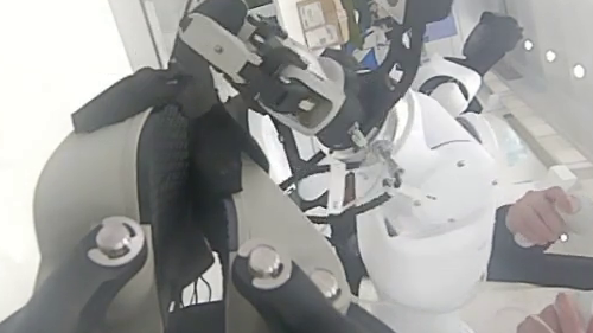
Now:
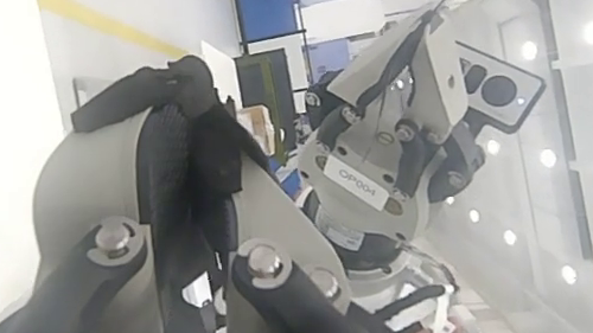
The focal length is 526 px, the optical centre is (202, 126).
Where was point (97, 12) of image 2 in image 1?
out of view
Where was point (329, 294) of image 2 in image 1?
on the gripper
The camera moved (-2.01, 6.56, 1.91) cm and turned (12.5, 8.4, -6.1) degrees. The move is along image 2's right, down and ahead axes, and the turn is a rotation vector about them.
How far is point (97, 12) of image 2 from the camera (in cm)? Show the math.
Match in image 1: out of view, so can't triangulate
Depth by eye ≈ 269.1 cm
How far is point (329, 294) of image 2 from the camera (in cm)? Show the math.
Match in image 1: it moves with the camera, so can't triangulate
Depth by eye ≈ 9.1 cm
